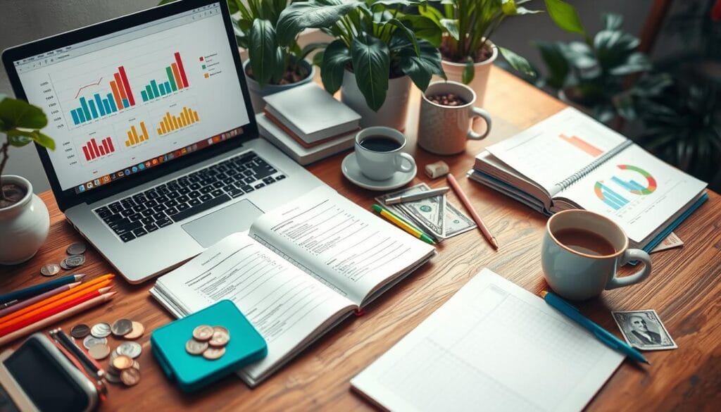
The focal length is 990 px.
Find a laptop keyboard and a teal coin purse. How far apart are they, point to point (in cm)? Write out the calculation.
Laptop keyboard: pixel (187, 196), depth ≈ 115.5 cm
Teal coin purse: pixel (198, 363), depth ≈ 94.6 cm
Gap across the image ≈ 16.8 cm
Depth gap = 115.5 - 94.6 = 20.9 cm
Total distance = √(gap across the image² + depth gap²) = √(16.8² + 20.9²) = 26.8 cm
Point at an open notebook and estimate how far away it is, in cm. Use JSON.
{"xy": [297, 272], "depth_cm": 104.9}
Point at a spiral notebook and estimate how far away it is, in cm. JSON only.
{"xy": [590, 177], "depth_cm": 120.1}
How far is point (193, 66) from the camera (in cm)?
115.7
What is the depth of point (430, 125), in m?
1.248
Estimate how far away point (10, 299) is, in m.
1.020
